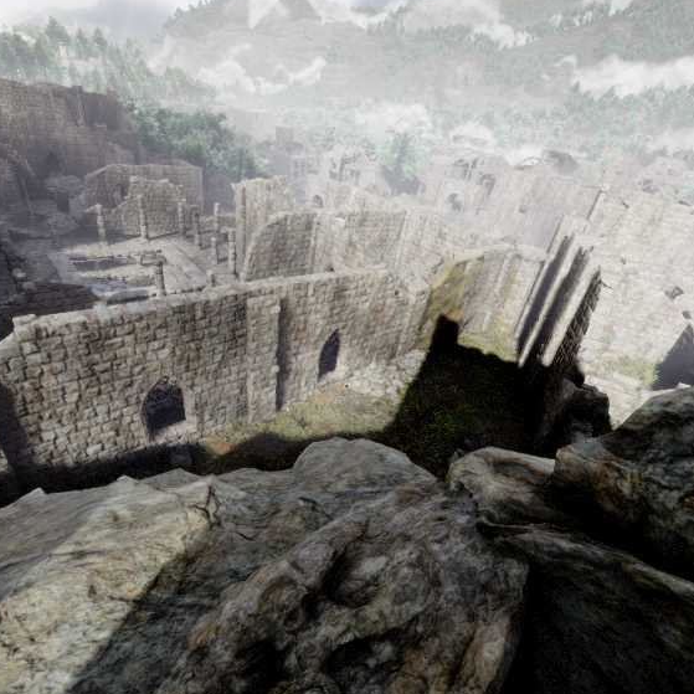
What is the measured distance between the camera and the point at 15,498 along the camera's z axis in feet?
41.9

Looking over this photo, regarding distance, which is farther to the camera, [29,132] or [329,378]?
[29,132]

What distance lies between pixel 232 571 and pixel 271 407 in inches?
594

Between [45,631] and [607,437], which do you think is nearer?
[607,437]

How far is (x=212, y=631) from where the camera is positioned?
223 centimetres

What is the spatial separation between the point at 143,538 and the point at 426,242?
31.9 meters

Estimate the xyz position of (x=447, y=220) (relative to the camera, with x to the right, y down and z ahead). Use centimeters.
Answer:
(1874, -2351, 7531)

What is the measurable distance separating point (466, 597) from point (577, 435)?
1464 centimetres

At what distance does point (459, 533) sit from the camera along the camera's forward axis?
272cm

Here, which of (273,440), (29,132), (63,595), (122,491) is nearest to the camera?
(63,595)

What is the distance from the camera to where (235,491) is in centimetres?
505

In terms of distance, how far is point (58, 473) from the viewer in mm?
13707

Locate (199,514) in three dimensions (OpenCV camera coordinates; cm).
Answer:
(-167, 189, 439)

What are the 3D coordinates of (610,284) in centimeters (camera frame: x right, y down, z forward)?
(1098, -257, 1676)

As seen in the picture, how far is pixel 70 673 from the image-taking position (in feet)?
9.92

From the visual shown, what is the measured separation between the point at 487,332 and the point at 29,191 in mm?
56111

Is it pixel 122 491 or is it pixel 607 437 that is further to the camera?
pixel 122 491

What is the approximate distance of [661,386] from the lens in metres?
25.1

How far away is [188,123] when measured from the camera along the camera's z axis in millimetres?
67669

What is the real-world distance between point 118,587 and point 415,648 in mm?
2930

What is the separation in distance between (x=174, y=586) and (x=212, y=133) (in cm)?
6887

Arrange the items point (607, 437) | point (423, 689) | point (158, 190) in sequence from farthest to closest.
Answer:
point (158, 190)
point (607, 437)
point (423, 689)

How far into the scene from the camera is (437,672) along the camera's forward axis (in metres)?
1.96
